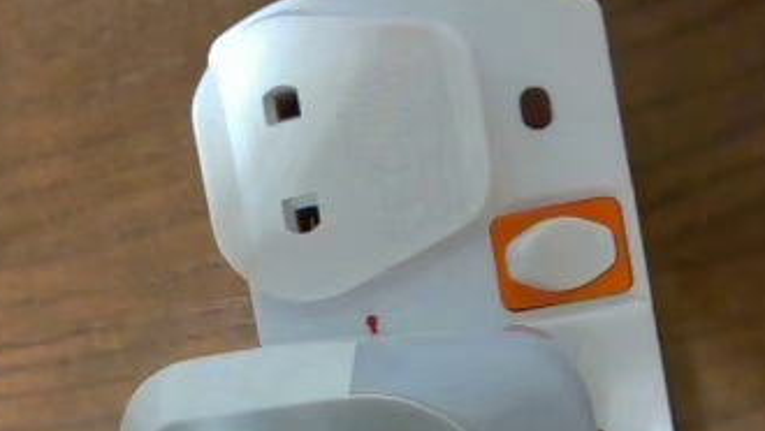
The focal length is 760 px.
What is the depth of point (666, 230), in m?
0.136
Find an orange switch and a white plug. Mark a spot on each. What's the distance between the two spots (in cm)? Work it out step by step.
Orange switch: at (559, 249), depth ~ 11.8 cm
White plug: at (339, 121), depth ~ 12.2 cm
Gap across the image ~ 4.0 cm
Depth gap = 12.2 - 11.8 = 0.4 cm
Straight-line distance = sqrt(gap across the image**2 + depth gap**2) = sqrt(4.0**2 + 0.4**2) = 4.0 cm
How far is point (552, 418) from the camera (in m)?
0.091
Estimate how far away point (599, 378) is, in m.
0.119
